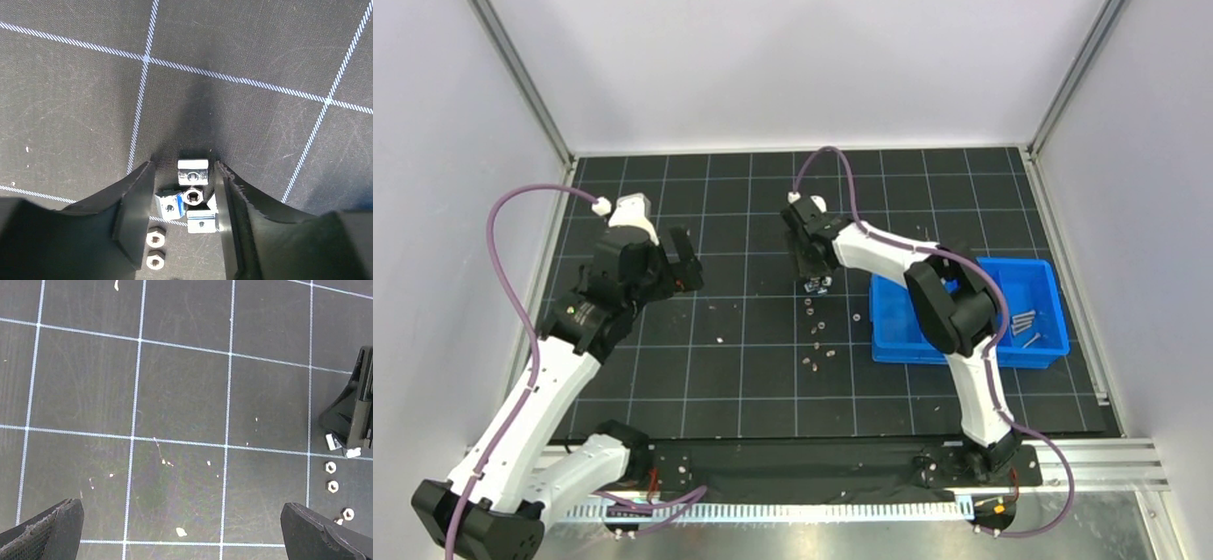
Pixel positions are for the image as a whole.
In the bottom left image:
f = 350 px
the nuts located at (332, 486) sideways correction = right: 17.5 centimetres
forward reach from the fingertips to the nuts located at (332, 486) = 16.2 centimetres
